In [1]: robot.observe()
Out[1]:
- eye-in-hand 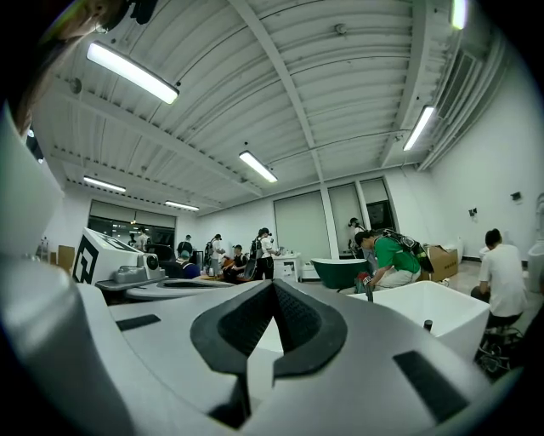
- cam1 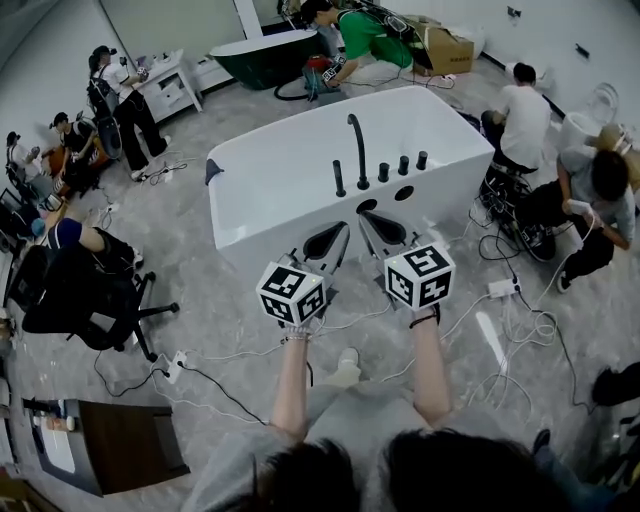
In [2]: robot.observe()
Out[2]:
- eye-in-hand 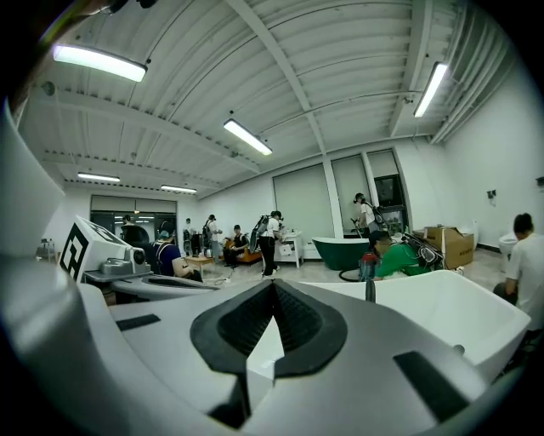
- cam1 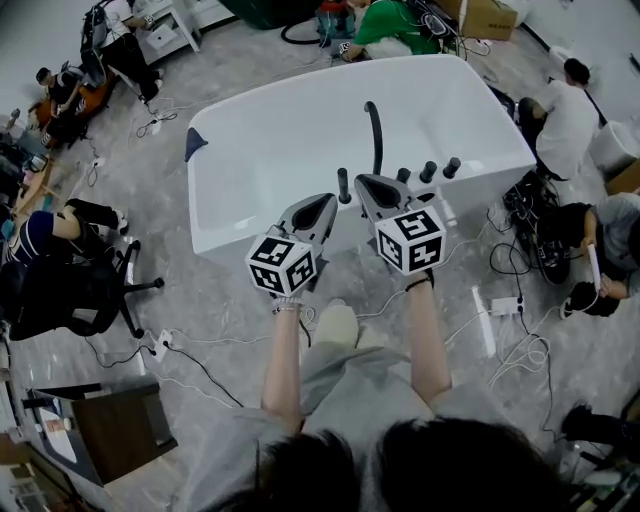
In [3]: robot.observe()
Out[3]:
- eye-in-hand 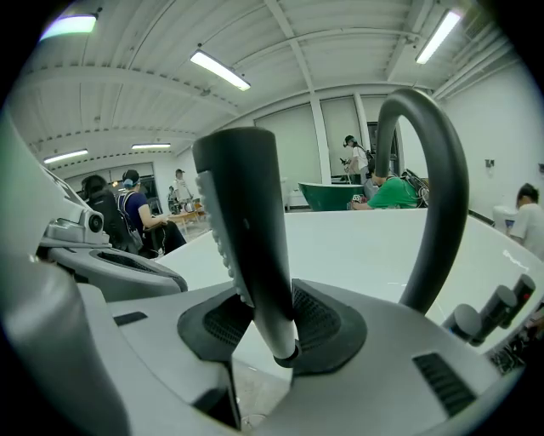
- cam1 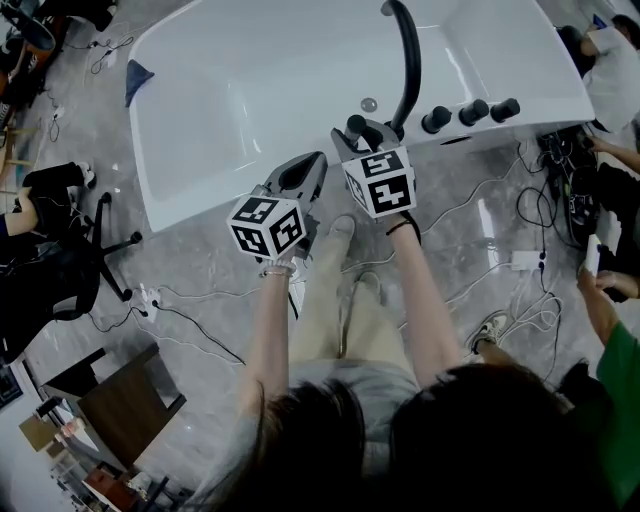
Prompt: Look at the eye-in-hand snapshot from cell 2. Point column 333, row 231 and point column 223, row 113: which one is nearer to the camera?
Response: Point column 223, row 113

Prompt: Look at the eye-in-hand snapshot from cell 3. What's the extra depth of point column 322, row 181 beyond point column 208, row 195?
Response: 9.2 feet

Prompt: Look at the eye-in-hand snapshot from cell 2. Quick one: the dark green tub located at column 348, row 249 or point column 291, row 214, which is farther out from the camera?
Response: Point column 291, row 214

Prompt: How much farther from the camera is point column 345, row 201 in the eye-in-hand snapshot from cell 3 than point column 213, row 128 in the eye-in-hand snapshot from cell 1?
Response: 1.8 feet

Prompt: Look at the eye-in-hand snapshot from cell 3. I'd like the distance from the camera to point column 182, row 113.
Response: 7.6 feet

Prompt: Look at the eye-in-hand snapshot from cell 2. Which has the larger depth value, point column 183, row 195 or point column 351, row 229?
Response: Point column 183, row 195

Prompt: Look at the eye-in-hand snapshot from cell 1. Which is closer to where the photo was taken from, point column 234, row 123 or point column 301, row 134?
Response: Point column 234, row 123

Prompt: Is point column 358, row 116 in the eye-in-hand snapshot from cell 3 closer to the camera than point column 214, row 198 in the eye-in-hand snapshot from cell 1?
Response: Yes

